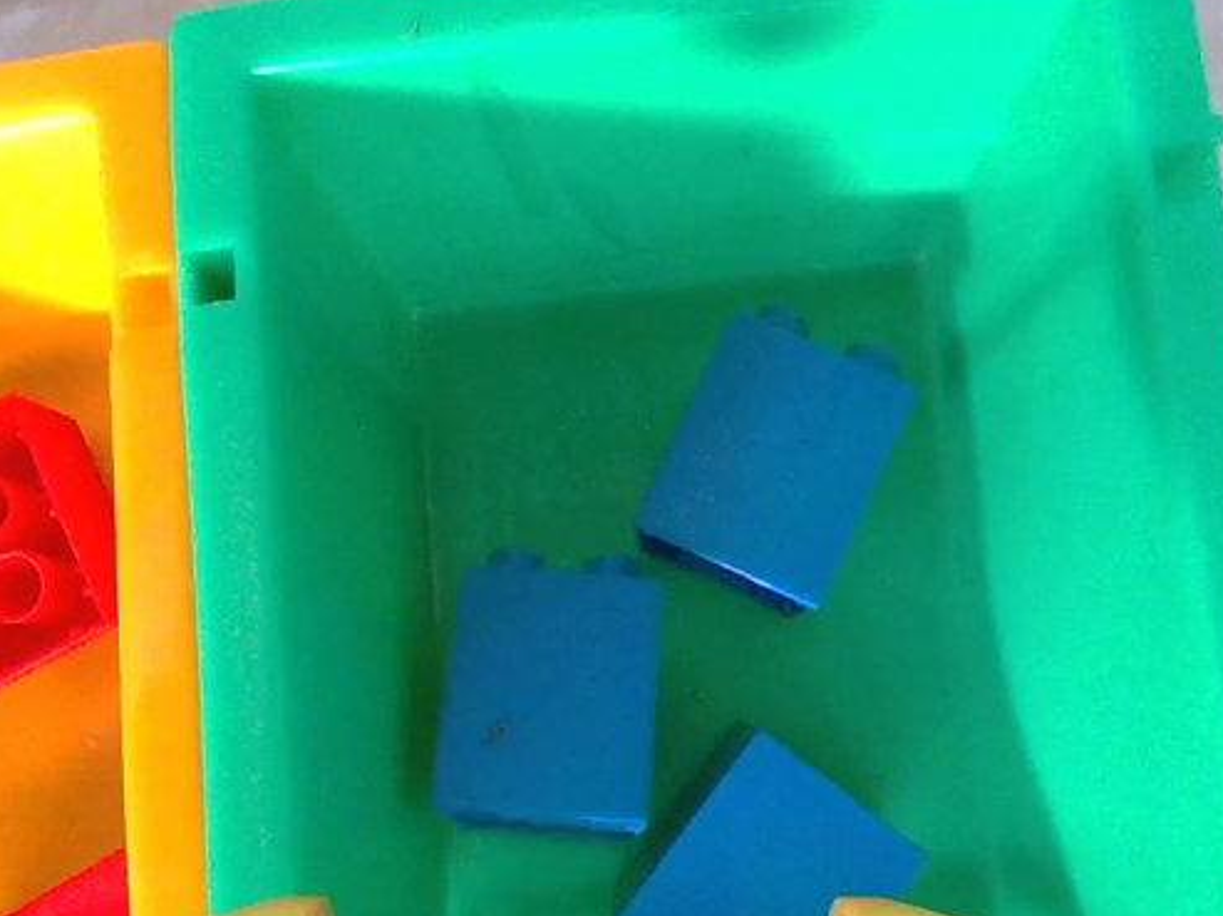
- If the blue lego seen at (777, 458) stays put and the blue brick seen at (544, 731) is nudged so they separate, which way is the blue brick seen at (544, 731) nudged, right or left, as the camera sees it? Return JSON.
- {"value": "left"}
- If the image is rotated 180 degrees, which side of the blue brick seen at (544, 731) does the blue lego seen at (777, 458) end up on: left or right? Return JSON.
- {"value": "left"}
